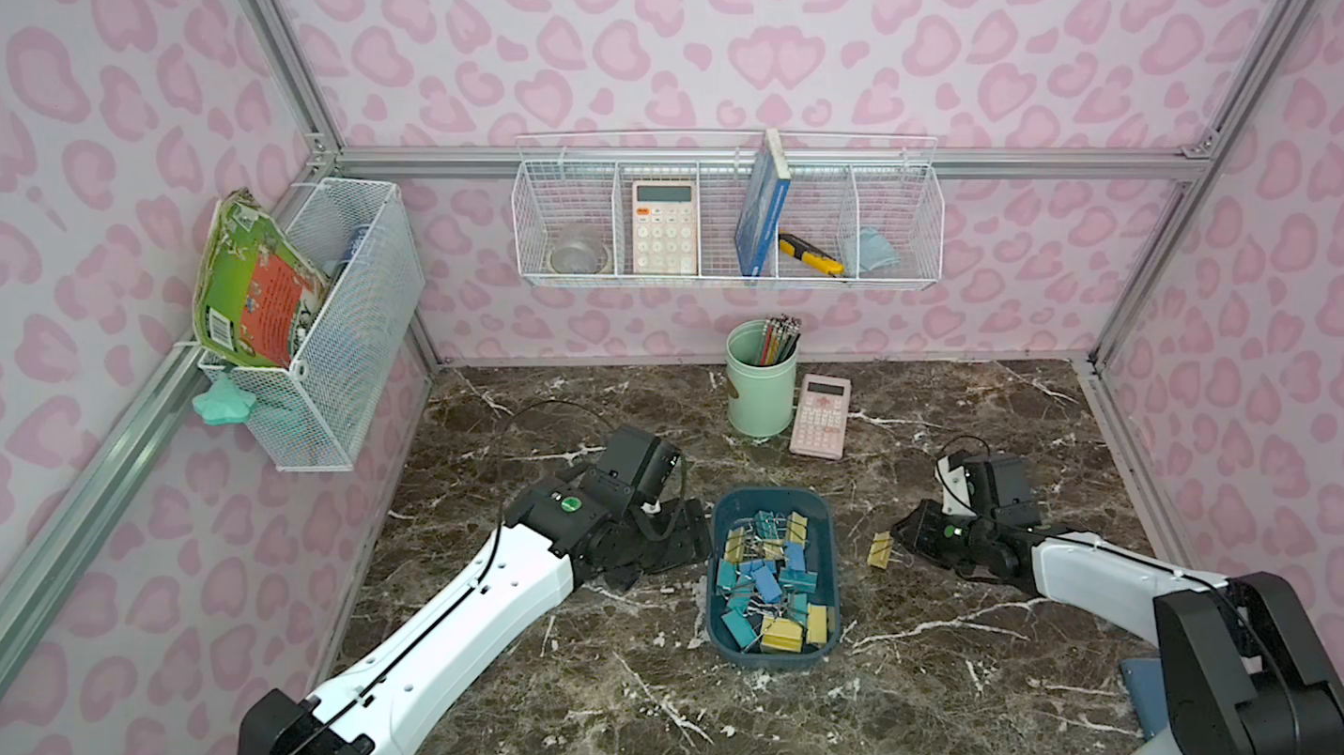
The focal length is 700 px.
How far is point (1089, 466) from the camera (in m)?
1.087
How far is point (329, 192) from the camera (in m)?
0.913
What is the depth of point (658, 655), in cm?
90.1
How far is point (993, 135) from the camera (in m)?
0.968
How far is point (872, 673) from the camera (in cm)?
88.6
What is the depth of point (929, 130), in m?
0.968
